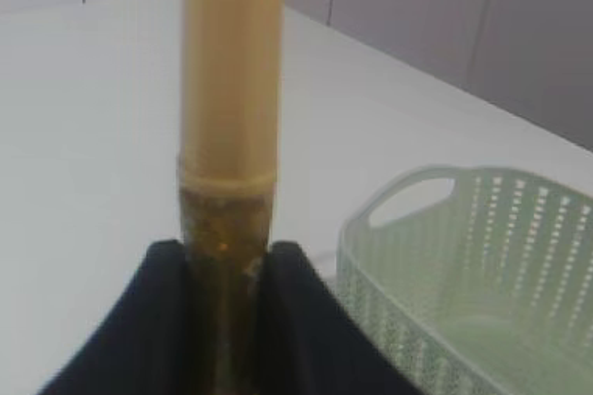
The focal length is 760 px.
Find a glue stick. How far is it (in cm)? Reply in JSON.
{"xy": [229, 80], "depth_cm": 9.9}
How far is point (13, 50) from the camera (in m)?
0.77
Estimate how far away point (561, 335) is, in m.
0.43
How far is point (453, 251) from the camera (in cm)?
44.8
